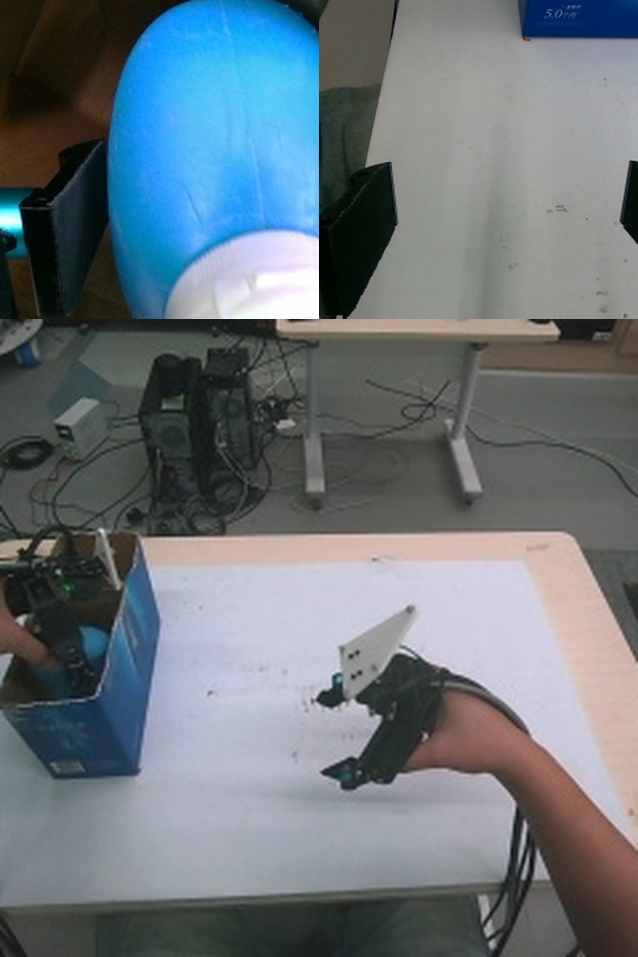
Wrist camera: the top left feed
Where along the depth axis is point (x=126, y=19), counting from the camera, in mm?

It's 208mm away.

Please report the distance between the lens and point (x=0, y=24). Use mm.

Its depth is about 149mm.

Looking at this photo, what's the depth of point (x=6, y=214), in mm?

75mm, roughly.

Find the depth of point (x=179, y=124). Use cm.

6.6cm from the camera.

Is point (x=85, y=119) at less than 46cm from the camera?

Yes

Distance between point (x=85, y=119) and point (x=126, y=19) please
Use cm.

Roughly 6.1cm in a straight line.

